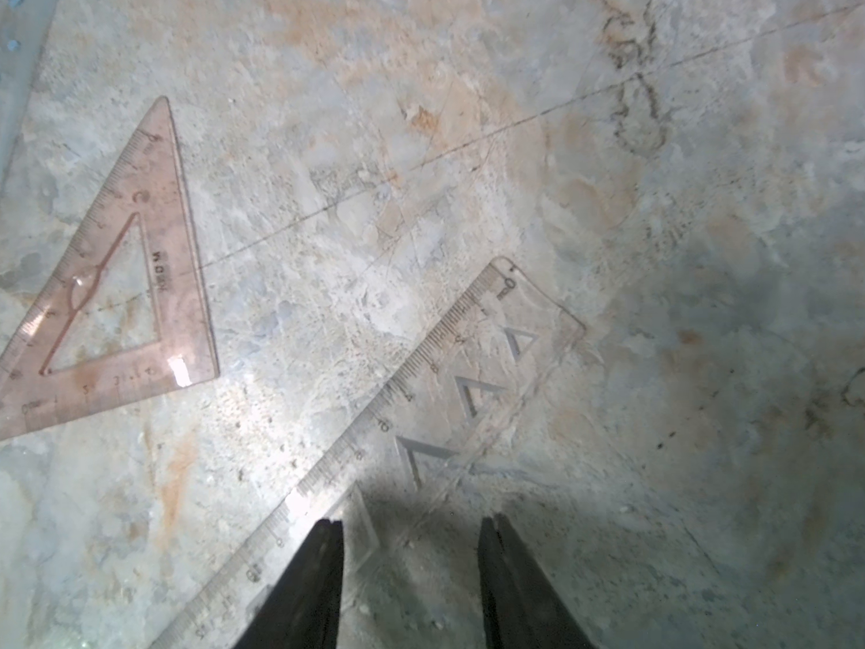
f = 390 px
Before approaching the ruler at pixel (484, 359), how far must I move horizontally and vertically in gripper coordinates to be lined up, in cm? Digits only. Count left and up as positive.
(-2.2, 2.9)
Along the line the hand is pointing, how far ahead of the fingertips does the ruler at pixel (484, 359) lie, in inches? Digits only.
1.2
